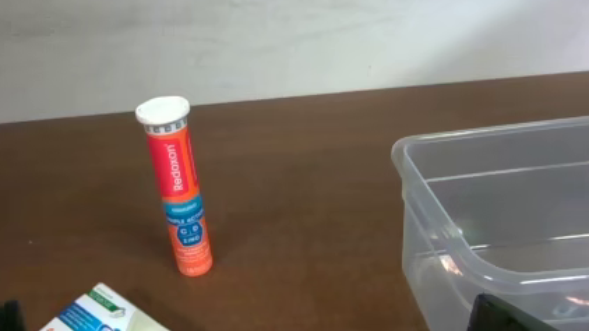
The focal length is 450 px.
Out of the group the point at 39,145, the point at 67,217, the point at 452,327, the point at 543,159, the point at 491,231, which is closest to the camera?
the point at 452,327

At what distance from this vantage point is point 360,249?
14.15 inches

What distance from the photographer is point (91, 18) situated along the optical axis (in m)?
0.548

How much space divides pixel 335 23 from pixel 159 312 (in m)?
0.416

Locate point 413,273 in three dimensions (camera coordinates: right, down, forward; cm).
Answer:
(7.9, 7.2, 31.3)

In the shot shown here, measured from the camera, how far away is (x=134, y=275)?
34.1 centimetres

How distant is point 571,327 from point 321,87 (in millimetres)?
451

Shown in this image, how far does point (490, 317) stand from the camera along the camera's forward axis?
0.298ft

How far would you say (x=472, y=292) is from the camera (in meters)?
0.213

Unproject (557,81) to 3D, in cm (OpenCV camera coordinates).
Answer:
(33.8, -10.8, 61.6)

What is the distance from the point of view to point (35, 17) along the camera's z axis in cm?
54.1

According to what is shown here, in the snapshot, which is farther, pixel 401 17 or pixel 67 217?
pixel 401 17

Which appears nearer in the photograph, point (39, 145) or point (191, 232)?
point (191, 232)

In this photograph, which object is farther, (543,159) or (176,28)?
(176,28)

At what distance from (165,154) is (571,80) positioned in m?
0.562

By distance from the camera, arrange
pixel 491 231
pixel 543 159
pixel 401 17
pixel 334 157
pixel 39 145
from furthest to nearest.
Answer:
pixel 401 17, pixel 39 145, pixel 334 157, pixel 491 231, pixel 543 159

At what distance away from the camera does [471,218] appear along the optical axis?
338 mm

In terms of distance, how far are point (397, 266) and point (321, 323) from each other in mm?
77

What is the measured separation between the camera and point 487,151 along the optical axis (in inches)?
12.17

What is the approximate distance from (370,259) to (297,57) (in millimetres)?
330

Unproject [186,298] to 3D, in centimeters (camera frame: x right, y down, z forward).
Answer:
(-7.8, 9.5, 32.0)

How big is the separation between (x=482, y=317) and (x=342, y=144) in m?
0.411

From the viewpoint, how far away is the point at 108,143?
0.533 meters
